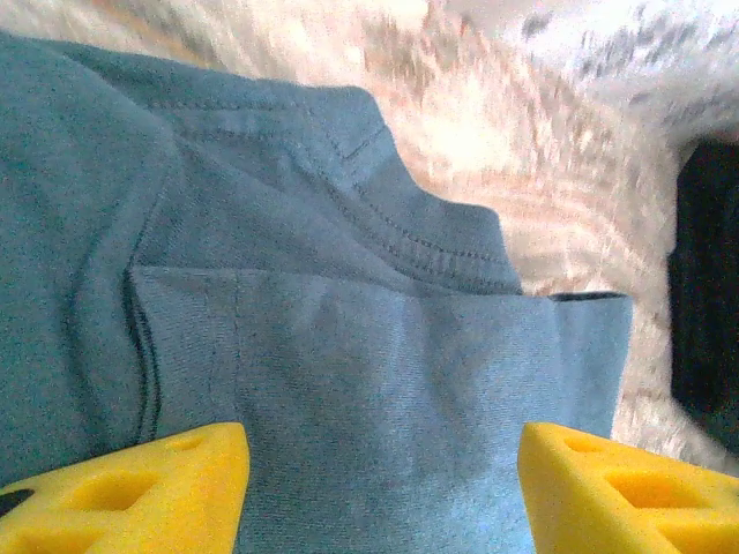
> How much distance separates the camera from the point at (84, 423)?
7.9 cm, roughly.
> Compute the depth of the point at (71, 114) in camera coordinates.
I'd estimate 8.4 cm.
> Depth estimate for the point at (635, 152), please.
28.9 cm.
> Depth to the point at (226, 118), please.
Around 10.5 cm.
> Give the depth of the point at (664, 234) relative to the camera.
The camera is 30.4 cm from the point at (664, 234).
> Depth to the point at (703, 24), please.
Its depth is about 19.9 cm.
> Can you estimate how far the point at (703, 24) is from the point at (71, 114)?
Roughly 24.7 cm in a straight line.
